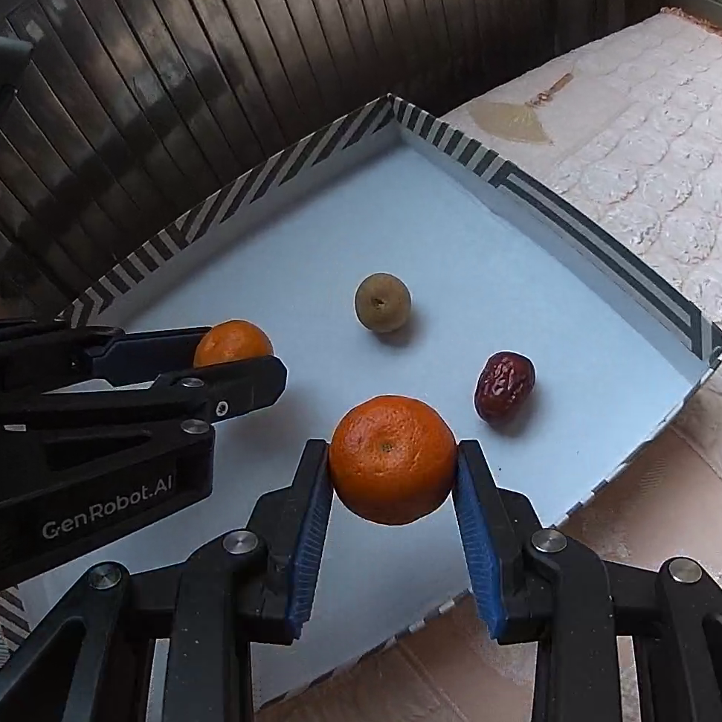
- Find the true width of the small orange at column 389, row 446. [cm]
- Maybe 3.1 cm.
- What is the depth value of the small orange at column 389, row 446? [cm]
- About 10.7 cm from the camera.
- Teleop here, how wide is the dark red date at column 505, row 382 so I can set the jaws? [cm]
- 1.9 cm wide.
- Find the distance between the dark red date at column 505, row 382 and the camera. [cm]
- I'd say 16.0 cm.
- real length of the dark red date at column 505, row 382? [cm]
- Probably 2.7 cm.
